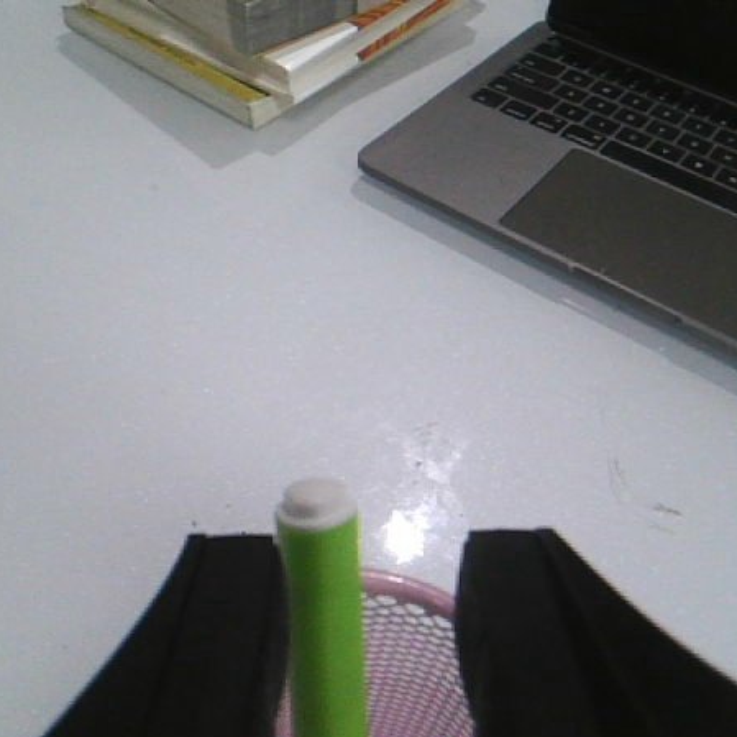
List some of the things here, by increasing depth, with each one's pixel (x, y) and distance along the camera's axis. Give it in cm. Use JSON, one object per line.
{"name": "book", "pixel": [297, 69], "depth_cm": 42.1}
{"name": "book", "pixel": [253, 107], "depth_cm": 42.9}

